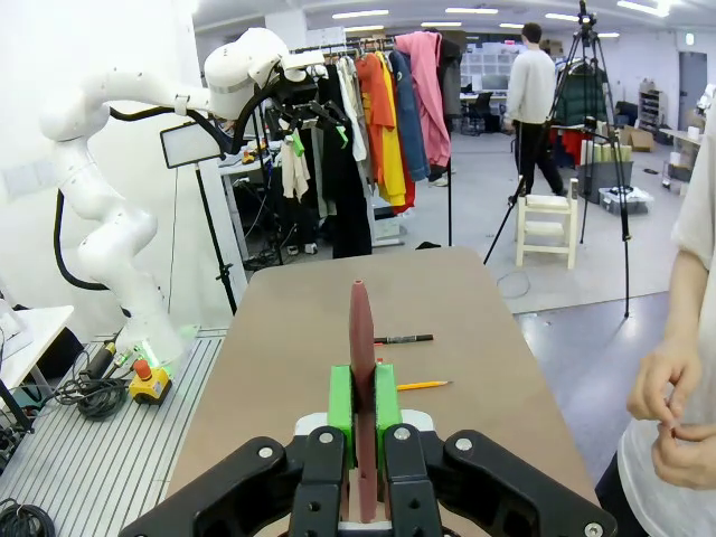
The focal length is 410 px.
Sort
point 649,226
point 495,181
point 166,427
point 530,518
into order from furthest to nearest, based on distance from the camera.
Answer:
point 495,181, point 649,226, point 166,427, point 530,518

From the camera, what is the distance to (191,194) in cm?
178.4

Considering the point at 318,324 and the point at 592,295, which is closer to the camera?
the point at 318,324

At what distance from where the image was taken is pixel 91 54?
137.4 centimetres

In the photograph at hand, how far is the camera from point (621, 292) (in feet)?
7.572

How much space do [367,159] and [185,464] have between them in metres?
1.713

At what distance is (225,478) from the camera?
0.296 feet

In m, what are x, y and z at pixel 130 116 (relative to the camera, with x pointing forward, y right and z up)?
(0.831, -0.558, 0.398)

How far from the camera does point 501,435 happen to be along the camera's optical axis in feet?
1.754

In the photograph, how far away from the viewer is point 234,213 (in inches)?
119.82

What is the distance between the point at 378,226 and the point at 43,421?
2.969 m

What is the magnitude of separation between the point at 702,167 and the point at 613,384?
1663mm

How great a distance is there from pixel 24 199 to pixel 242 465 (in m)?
2.663

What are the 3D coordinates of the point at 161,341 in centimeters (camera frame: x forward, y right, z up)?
(94.9, -50.3, -15.9)

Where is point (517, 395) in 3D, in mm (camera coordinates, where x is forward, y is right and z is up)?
(598, 253, -185)

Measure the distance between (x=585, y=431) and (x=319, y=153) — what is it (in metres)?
1.791

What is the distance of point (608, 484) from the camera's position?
0.571 metres

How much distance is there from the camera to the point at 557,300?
2353 millimetres

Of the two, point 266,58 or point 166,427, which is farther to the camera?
point 166,427

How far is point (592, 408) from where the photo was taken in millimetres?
1592

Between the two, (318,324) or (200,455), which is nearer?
(200,455)

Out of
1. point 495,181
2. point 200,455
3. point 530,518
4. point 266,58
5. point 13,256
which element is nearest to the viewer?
point 530,518

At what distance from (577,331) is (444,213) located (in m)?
1.943
